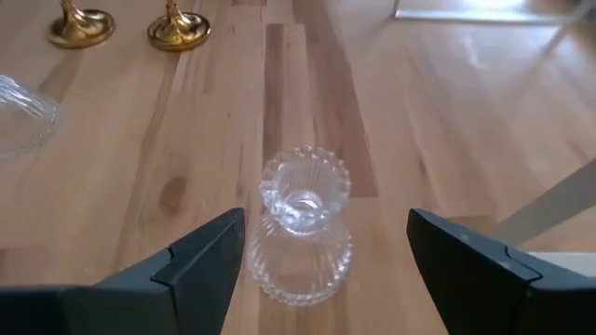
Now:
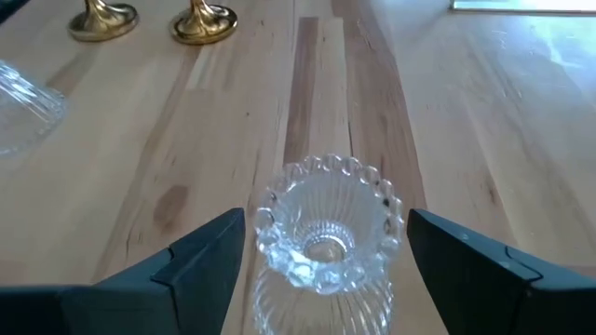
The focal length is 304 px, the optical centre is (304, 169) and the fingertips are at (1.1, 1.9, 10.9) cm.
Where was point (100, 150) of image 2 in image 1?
[102, 150]
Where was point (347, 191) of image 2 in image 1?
[316, 169]
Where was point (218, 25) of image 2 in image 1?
[194, 34]
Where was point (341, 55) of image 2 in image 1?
[304, 59]
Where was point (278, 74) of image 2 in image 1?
[252, 78]
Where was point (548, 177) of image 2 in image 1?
[463, 154]
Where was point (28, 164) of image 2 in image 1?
[35, 166]
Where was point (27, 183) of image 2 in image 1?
[39, 182]
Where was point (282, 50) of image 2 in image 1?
[253, 55]
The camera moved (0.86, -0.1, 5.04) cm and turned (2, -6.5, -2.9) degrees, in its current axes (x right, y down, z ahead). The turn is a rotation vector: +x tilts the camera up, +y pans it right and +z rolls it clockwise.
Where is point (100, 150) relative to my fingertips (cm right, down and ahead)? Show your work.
In image 1: (102, 150)
Lens distortion: small
With the camera's turn undone = (102, 150) rotated by (-2, 6.5, 2.9) degrees = (150, 153)
Shift in x = 150 - 100 = 50 px
Pixels from centre = 150 - 304 = -154 px
Depth = (focal length × move right - pixels from centre × move ahead) / shift = (304 × 0.86 - (-154) × 5.04) / 50 = (261.44 - (-776.16)) / 50 = 1037.6 / 50 = 20.8 cm
Right of the camera ≈ -14.2 cm
Down from the camera ≈ -1.3 cm
From the fingertips = (right, down, depth) - fingertips = (-14.2, -1.3, 20.8) - (1.1, 1.9, 10.9) = (-15.3, -3.2, 9.9) cm
Between the fingers? no
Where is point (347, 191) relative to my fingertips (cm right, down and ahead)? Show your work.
In image 1: (316, 169)
Lens distortion: small
With the camera's turn undone = (316, 169) rotated by (-2, 6.5, 2.9) degrees = (351, 181)
Shift in y = 181 - 191 = -10 px
Pixels from centre = 181 - 169 = 12 px
Depth = (focal length × move down - pixels from centre × move ahead) / shift = (304 × (-0.1) - 12 × 5.04) / (-10) = (-30.4 - 60.48) / (-10) = -90.88 / (-10) = 9.1 cm
Right of the camera = (x - centre x) × depth / focal length = (347 - 304) × 9.1 / 304 = 1.3 cm
Down from the camera = (y - centre y) × depth / focal length = (191 - 169) × 9.1 / 304 = 0.7 cm
From the fingertips = (right, down, depth) - fingertips = (1.3, 0.7, 9.1) - (1.1, 1.9, 10.9) = (0.2, -1.2, -1.8) cm
Between the fingers? maybe
